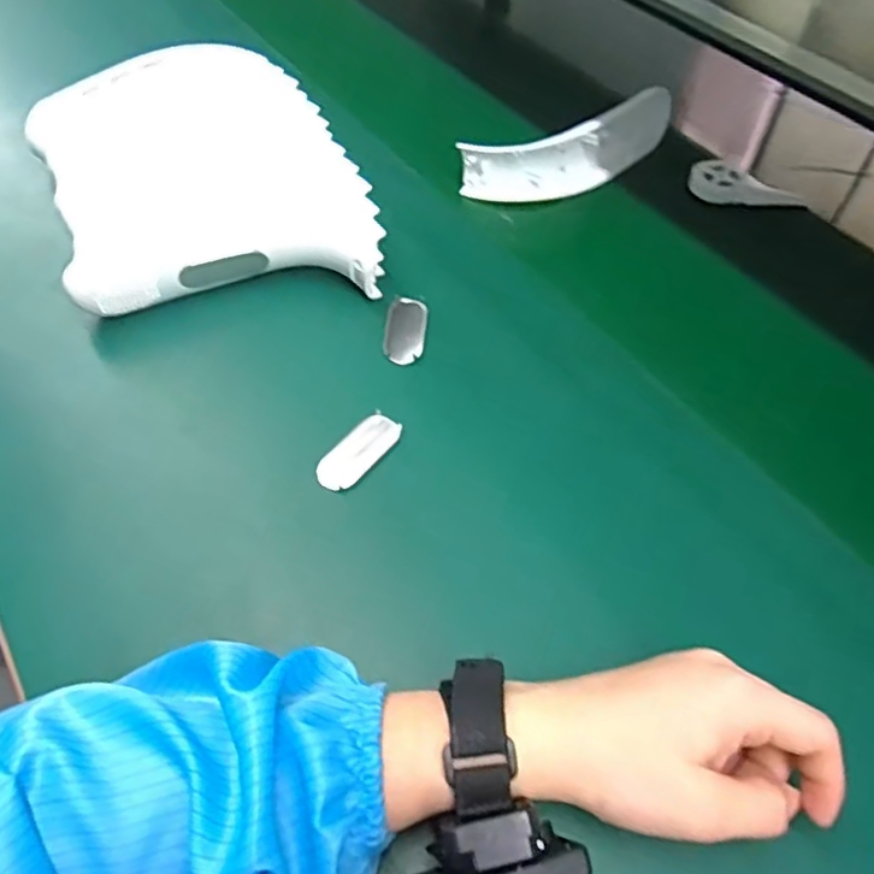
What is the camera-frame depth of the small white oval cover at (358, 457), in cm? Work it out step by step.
Opposite edges: (322, 487), (390, 419)
Physical size parallel to the image plane ~ 5.6 cm
Apparent size = sqrt((390 - 322)**2 + (487 - 419)**2) = 96 px
Focal length ~ 720 px
Depth = focal length * physical size / apparent size = 720 * 5.6 / 96 = 42.0 cm
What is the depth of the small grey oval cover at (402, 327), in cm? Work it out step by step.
Opposite edges: (409, 298), (400, 366)
Physical size parallel to the image plane ~ 4.6 cm
Apparent size = sqrt((409 - 400)**2 + (366 - 298)**2) = 69 px
Depth = focal length * physical size / apparent size = 720 * 4.6 / 69 = 48.0 cm
